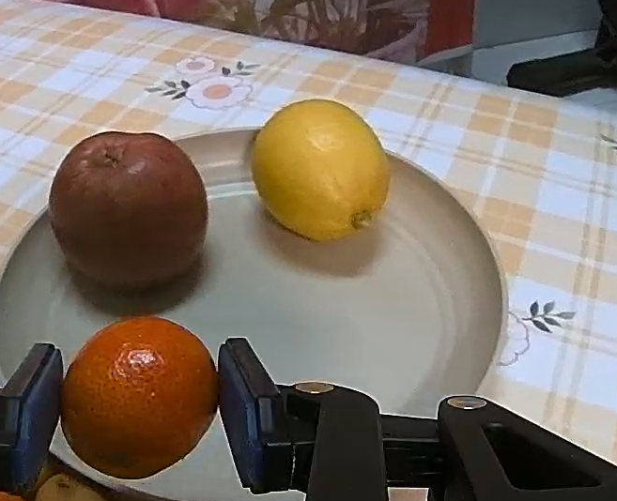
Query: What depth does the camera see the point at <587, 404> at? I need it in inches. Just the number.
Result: 9.8
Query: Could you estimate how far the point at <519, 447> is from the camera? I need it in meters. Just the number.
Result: 0.087
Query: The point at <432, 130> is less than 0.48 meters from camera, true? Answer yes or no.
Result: Yes
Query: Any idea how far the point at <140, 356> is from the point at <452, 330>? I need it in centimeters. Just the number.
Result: 16.2
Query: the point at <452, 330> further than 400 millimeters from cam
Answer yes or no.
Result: No
